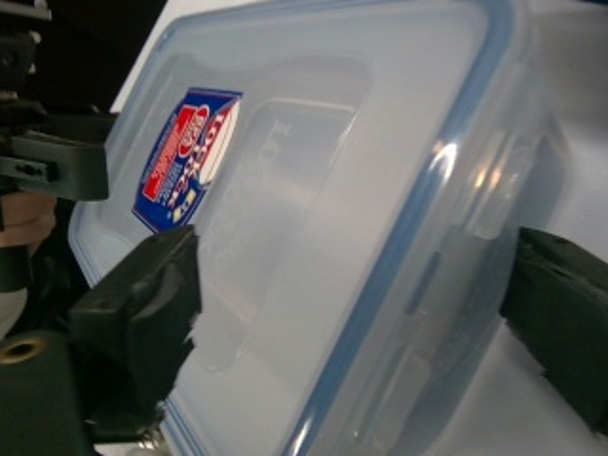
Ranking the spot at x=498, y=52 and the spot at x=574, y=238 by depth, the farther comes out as the spot at x=574, y=238.
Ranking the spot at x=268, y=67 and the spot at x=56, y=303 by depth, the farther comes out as the spot at x=56, y=303.
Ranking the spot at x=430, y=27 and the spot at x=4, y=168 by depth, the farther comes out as the spot at x=4, y=168.
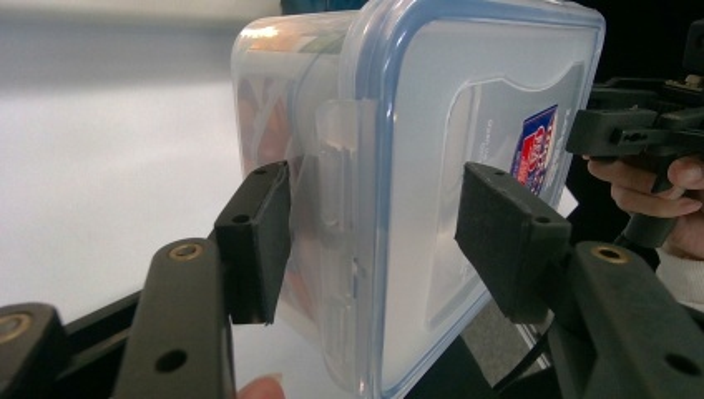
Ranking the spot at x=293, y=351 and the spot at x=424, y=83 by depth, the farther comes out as the spot at x=293, y=351.
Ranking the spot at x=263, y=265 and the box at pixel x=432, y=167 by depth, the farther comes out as the box at pixel x=432, y=167.
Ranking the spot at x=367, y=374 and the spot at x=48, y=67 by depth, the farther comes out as the spot at x=48, y=67.
